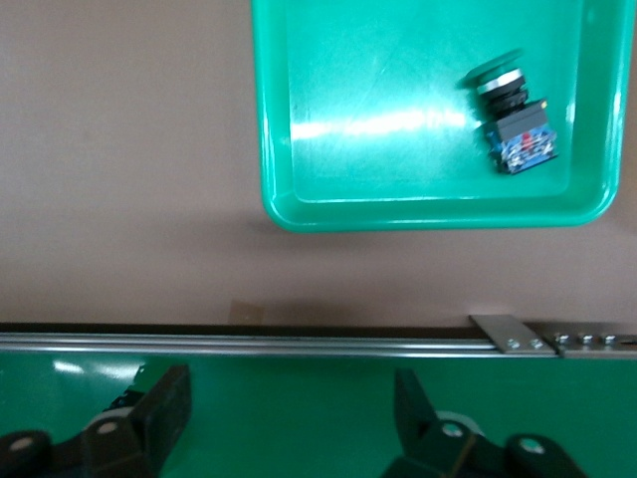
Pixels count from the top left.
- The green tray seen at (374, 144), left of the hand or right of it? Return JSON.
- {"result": "right"}
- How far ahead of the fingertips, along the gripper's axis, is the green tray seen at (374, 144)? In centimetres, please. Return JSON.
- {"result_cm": 15.0}
